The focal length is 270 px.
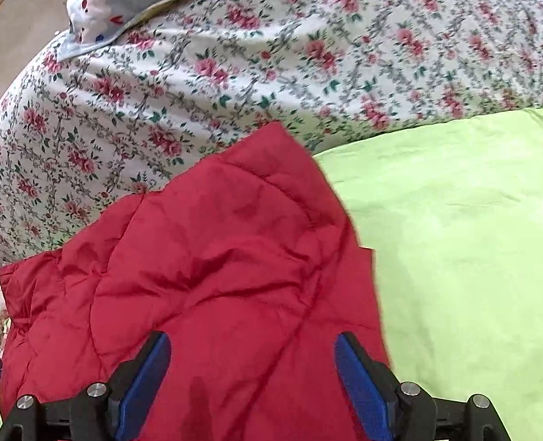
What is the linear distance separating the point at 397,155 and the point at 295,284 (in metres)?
0.241

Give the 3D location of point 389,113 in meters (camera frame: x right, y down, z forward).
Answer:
(0.166, -0.156, 0.340)

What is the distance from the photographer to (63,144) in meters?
0.320

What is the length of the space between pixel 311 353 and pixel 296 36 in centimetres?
36.2

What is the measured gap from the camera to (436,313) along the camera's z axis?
0.179m

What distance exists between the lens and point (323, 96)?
0.336 metres

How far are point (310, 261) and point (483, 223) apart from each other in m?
0.190

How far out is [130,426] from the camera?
54mm

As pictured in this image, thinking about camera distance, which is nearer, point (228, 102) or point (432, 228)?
point (432, 228)

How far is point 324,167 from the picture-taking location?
1.152 ft

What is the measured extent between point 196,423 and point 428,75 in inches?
19.19

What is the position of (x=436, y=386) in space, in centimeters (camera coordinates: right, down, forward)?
(12.0, 10.9, 13.9)

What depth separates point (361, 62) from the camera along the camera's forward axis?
0.323 m

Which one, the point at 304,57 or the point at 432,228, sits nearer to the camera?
the point at 432,228

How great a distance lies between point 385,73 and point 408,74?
3.9 cm

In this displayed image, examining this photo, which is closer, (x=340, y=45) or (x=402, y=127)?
(x=340, y=45)

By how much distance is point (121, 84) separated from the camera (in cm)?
29.6

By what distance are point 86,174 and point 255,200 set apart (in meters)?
0.324

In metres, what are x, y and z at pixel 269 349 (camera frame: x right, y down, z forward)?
(0.000, 0.078, 0.153)

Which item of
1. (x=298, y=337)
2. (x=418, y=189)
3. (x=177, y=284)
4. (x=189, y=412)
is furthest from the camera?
(x=418, y=189)

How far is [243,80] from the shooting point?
325 millimetres

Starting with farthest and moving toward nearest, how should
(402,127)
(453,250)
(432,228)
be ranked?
(402,127) → (432,228) → (453,250)

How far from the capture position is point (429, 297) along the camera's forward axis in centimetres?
19.1
